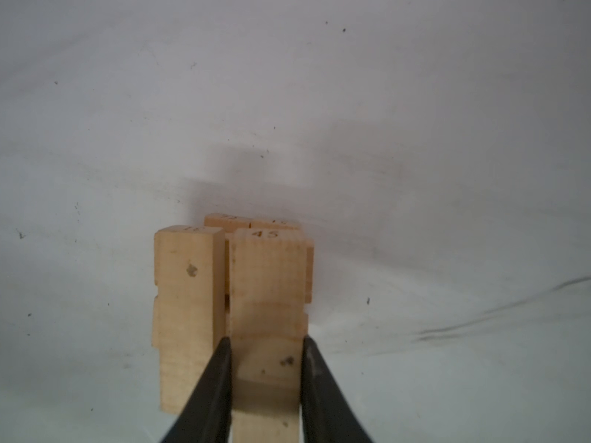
The spot at pixel (283, 111) vs the spot at pixel (198, 252), which is nearer the lens? Reply in plain English.
=> When the spot at pixel (283, 111) and the spot at pixel (198, 252) are compared by distance to the camera, the closer is the spot at pixel (198, 252).
If I'm looking through this camera, how far away is the spot at pixel (160, 344)? Reply in plain English.
=> Along the camera's viewing axis, the spot at pixel (160, 344) is 10cm out.
Camera distance of the spot at pixel (134, 62)? Reply in plain English.
=> In camera coordinates, the spot at pixel (134, 62) has a depth of 13cm.
The spot at pixel (532, 69) is how far from the camera? Reply in plain English.
=> Measured from the camera, the spot at pixel (532, 69) is 12cm away.
Find the distance between the spot at pixel (283, 111) and the spot at pixel (261, 70). Reply in plain English.
=> A string stretched from the spot at pixel (283, 111) to the spot at pixel (261, 70) would measure 2cm.
Estimate the distance from the camera to the spot at pixel (96, 305). Reply in plain English.
=> Seen from the camera, the spot at pixel (96, 305) lies at a depth of 15cm.
Distance of the spot at pixel (261, 70) from the lens? Reply in plain English.
=> In this image, the depth of the spot at pixel (261, 70) is roughly 13cm.
Any idea how far the spot at pixel (160, 344) is from the spot at pixel (134, 62)? Reply in plain English.
=> In the real scene, the spot at pixel (160, 344) and the spot at pixel (134, 62) are separated by 14cm, point to point.
